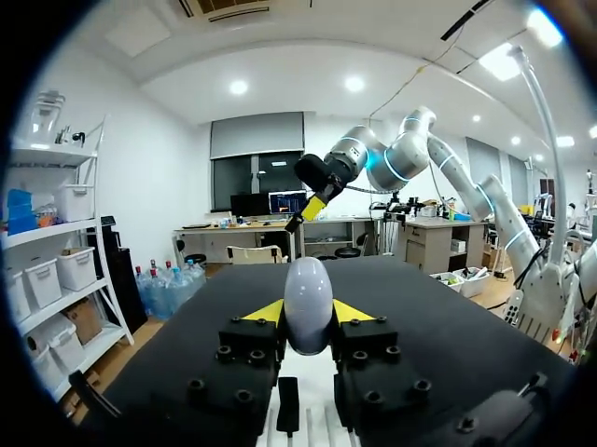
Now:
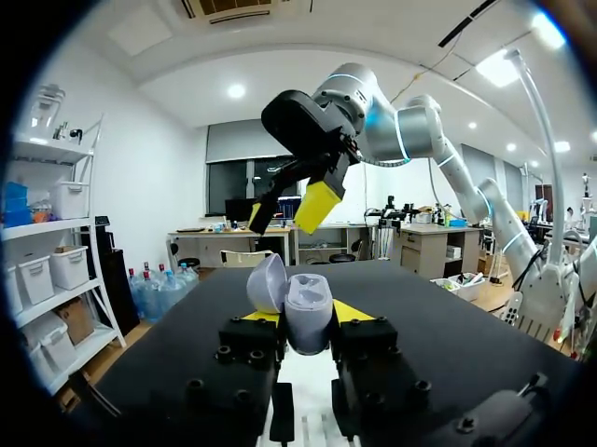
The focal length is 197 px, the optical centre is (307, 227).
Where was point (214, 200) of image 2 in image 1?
[219, 196]
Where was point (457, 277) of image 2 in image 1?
[461, 272]
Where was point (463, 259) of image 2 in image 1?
[467, 253]
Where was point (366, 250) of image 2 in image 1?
[371, 244]
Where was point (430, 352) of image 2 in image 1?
[429, 349]
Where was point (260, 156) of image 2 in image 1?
[265, 151]
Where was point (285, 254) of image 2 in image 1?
[291, 249]
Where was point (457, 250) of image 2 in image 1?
[462, 243]
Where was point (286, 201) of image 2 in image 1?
[291, 196]
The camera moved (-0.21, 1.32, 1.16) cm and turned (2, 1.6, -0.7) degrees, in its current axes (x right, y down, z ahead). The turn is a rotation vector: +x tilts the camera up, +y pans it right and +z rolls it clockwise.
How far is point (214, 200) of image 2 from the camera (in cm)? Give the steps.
In image 1: (219, 196)
Lens distortion: too large to triangulate
Estimated depth ≈ 293.9 cm
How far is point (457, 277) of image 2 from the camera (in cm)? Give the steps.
In image 1: (461, 272)
Lens distortion: too large to triangulate
Estimated depth ≈ 147.7 cm
